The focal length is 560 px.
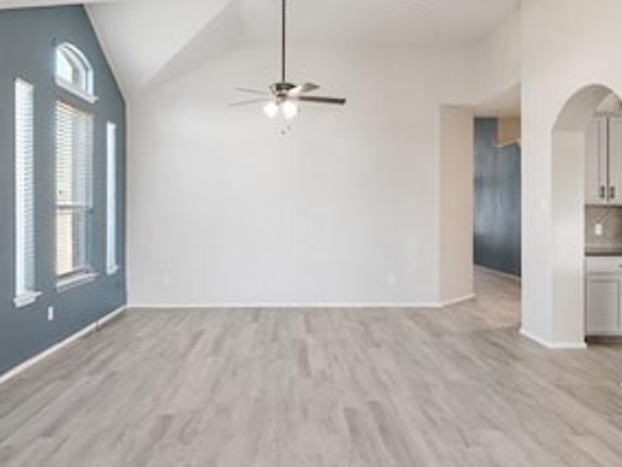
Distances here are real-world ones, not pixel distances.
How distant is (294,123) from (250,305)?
2.45 meters

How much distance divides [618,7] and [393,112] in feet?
11.8

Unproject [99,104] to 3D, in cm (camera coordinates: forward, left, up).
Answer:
(617, 240, 148)

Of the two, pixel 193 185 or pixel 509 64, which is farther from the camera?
pixel 193 185

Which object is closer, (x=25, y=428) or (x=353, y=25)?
(x=25, y=428)

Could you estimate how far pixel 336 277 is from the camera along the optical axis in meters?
7.42

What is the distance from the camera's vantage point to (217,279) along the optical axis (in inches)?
290

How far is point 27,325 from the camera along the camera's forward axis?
4.59 m

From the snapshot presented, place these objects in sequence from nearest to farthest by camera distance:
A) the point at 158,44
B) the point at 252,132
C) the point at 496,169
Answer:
the point at 158,44, the point at 252,132, the point at 496,169

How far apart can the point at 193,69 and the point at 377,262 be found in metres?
3.47

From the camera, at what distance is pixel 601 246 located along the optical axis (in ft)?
19.0

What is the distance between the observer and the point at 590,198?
5669 millimetres

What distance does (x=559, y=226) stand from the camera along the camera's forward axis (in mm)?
5172

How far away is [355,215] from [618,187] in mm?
3035

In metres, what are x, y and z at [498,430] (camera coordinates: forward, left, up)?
(3.38, -1.09, -1.14)

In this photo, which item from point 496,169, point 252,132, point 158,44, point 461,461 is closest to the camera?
point 461,461

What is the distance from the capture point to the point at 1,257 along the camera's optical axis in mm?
4146

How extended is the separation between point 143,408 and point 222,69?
4.75 m

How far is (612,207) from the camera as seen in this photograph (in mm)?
5896

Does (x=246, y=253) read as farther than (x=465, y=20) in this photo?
Yes

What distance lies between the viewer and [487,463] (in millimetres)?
2958

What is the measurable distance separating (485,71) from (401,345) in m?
3.69

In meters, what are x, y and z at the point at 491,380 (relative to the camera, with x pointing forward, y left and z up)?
(4.34, -1.35, -1.09)
